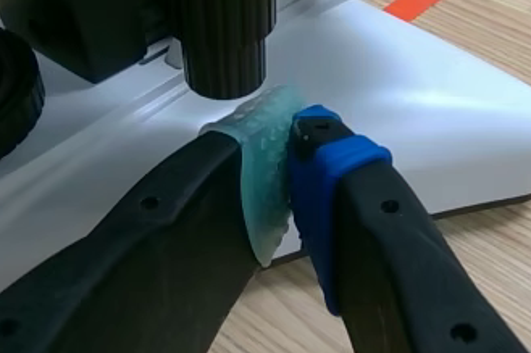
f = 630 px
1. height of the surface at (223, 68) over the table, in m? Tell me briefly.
Measured up from the table, the surface at (223, 68) is at 0.096 m.
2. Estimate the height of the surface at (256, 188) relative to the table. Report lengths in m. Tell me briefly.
Measured up from the table, the surface at (256, 188) is at 0.105 m.
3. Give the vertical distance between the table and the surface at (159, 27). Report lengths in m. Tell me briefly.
Relative to the table, the height of the surface at (159, 27) is 0.082 m.
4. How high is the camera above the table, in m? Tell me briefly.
The lens's height over the table is 0.189 m.
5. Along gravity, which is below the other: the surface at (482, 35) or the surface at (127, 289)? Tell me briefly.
Of the surface at (482, 35) and the surface at (127, 289), the surface at (482, 35) is lower.
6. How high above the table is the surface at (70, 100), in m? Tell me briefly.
Relative to the table, the height of the surface at (70, 100) is 0.073 m.
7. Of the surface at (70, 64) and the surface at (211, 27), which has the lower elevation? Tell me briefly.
The one that's lower is the surface at (70, 64).
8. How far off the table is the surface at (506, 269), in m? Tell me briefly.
Relative to the table, the height of the surface at (506, 269) is 0.000 m.
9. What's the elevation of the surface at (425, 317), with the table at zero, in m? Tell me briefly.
Measured up from the table, the surface at (425, 317) is at 0.128 m.
